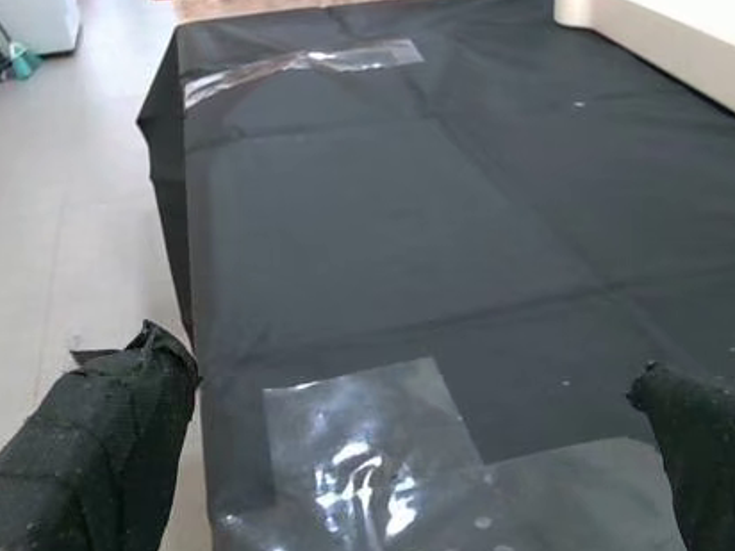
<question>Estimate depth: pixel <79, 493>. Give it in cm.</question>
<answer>Approximately 6.7 cm.</answer>
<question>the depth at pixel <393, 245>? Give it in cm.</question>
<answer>Estimated at 30.5 cm.</answer>
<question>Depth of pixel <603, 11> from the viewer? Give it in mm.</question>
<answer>Close to 547 mm.</answer>
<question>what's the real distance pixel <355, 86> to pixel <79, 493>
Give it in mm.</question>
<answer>Estimated: 429 mm.</answer>
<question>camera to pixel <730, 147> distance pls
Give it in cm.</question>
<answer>37.1 cm from the camera.</answer>
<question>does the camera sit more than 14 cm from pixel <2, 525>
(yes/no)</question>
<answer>No.</answer>
